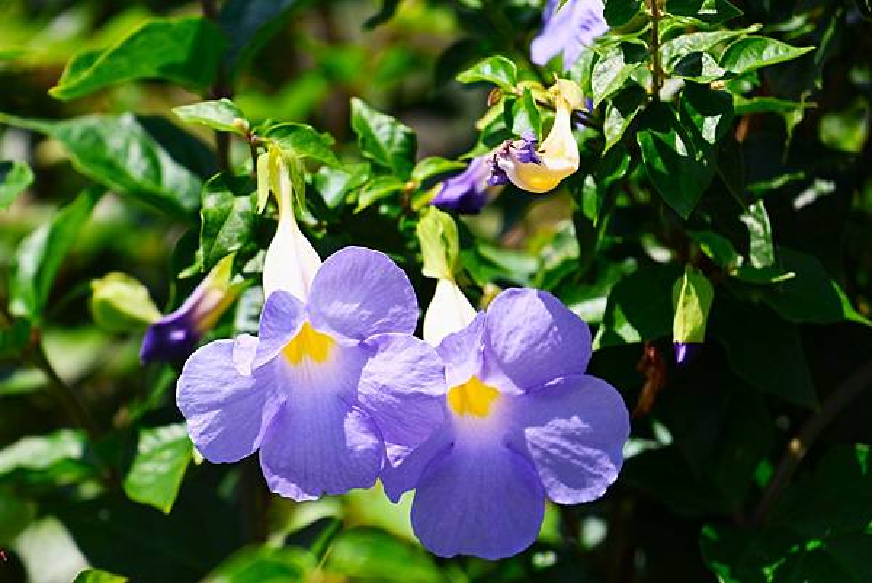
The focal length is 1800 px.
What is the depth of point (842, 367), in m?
0.436
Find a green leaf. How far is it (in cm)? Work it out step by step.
Pixel: (148, 58)
Edges: (50, 90), (224, 41)
Size in the image = sqrt((224 - 50)^2 + (90 - 41)^2) = 181 px
Actual size ≈ 4.4 cm
Depth = focal length * actual size / size in the image = 1800 * 4.4 / 181 = 43.8 cm
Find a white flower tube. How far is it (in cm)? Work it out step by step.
Pixel: (288, 236)
Edges: (272, 153), (300, 300)
Size in the image = sqrt((300 - 272)^2 + (300 - 153)^2) = 150 px
Actual size ≈ 3.0 cm
Depth = focal length * actual size / size in the image = 1800 * 3.0 / 150 = 36.0 cm
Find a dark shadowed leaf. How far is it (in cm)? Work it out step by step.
Pixel: (47, 255)
Edges: (12, 311), (92, 186)
Size in the image = sqrt((92 - 12)^2 + (311 - 186)^2) = 148 px
Actual size ≈ 3.9 cm
Depth = focal length * actual size / size in the image = 1800 * 3.9 / 148 = 47.4 cm
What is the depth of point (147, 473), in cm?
42.1
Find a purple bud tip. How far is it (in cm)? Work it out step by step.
Pixel: (169, 340)
Edges: (140, 352), (195, 330)
Size in the image = sqrt((195 - 140)^2 + (352 - 330)^2) = 59 px
Actual size ≈ 1.3 cm
Depth = focal length * actual size / size in the image = 1800 * 1.3 / 59 = 39.7 cm
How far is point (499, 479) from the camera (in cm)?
35.8
